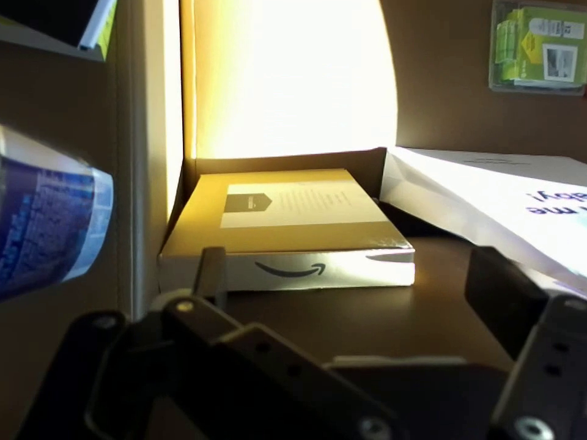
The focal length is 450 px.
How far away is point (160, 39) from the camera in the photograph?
0.31 metres

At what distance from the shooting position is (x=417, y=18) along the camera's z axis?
0.49 metres

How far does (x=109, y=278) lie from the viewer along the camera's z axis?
0.23 metres

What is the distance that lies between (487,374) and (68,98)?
0.740 ft

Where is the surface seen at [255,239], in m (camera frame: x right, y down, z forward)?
(-0.026, 0.014, 0.306)

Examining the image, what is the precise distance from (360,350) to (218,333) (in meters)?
0.16

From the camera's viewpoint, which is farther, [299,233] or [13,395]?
[299,233]

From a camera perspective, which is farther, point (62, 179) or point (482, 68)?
point (482, 68)

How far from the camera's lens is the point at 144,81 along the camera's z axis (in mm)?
244

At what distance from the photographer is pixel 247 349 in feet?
0.30

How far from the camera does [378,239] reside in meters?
0.31

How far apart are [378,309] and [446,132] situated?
0.998 feet

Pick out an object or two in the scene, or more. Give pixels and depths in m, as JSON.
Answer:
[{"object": "bottle", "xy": [43, 208], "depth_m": 0.131}, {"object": "carton", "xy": [282, 214], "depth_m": 0.358}, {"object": "green pack", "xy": [550, 52], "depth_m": 0.498}]

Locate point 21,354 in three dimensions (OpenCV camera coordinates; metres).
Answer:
(-0.142, 0.070, 0.225)

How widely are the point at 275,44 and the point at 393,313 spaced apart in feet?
1.10

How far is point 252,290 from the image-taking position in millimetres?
292

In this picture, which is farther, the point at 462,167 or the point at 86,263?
the point at 462,167

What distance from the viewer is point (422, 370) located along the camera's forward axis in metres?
0.10
